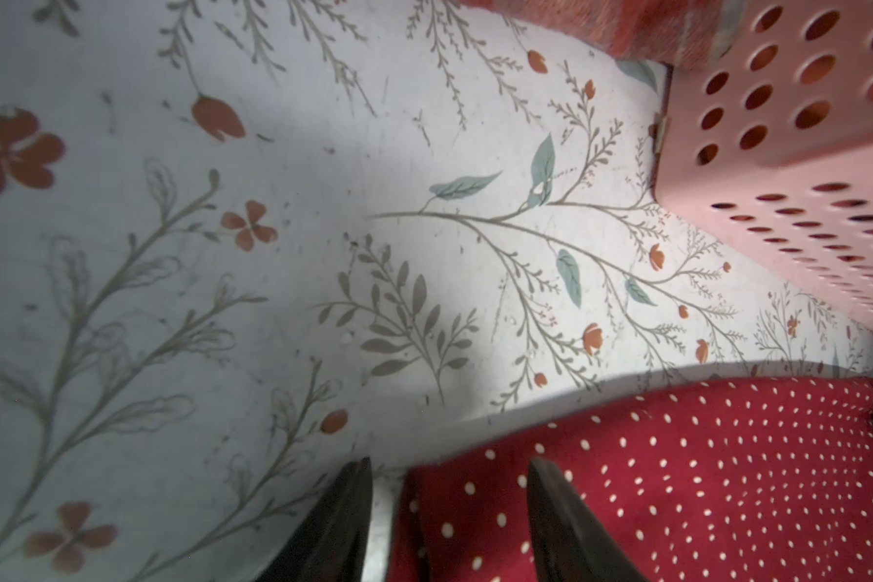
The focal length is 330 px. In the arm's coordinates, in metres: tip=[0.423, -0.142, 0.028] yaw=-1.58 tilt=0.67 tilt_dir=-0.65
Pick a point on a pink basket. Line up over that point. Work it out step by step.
Pink basket: pixel (785, 169)
Going straight down, the gripper lands at: (433, 465)
Error right in the image ≈ 0.104 m
Error up in the image ≈ 0.089 m
Image right, in the arm's axes = (cos(yaw), sin(yaw)) = (cos(-1.58), sin(-1.58)) = (-0.009, -1.000)
Image up, in the arm's axes = (-sin(yaw), cos(yaw)) = (1.000, -0.009)
Move = error right × image right + error up × image up = 0.104 × (-0.009, -1.000) + 0.089 × (1.000, -0.009) = (0.088, -0.105) m
Goal = tip + move = (0.423, -0.142) + (0.088, -0.105) = (0.511, -0.247) m
Length of the move = √(0.088² + (-0.105)²) = 0.137 m
Lined up already (within 0.02 m)? 0.137 ≥ 0.02, so no
